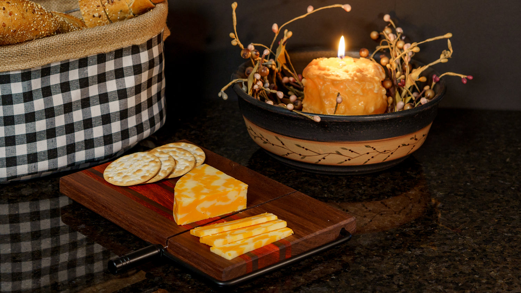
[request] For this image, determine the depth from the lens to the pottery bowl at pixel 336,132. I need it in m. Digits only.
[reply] 0.711
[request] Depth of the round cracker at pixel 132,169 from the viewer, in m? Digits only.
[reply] 0.718
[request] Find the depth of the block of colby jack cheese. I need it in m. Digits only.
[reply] 0.649
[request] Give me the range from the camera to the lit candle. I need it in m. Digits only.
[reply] 0.737
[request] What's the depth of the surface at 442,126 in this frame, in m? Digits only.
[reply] 0.903
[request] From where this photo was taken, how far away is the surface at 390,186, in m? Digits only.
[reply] 0.758
